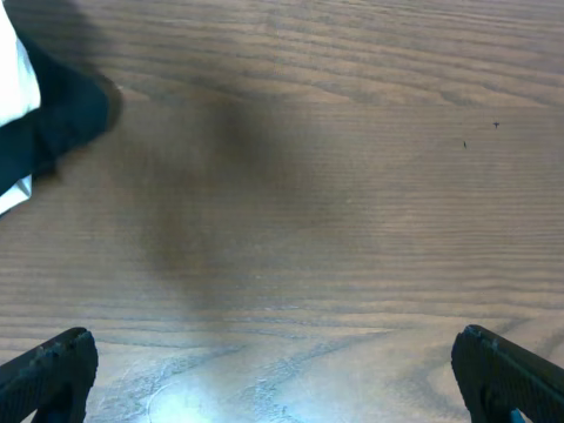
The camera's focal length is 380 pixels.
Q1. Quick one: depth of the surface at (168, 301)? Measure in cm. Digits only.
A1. 25.9

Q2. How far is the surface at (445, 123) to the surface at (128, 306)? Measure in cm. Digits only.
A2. 28.7

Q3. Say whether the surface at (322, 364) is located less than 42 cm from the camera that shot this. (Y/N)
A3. Y.

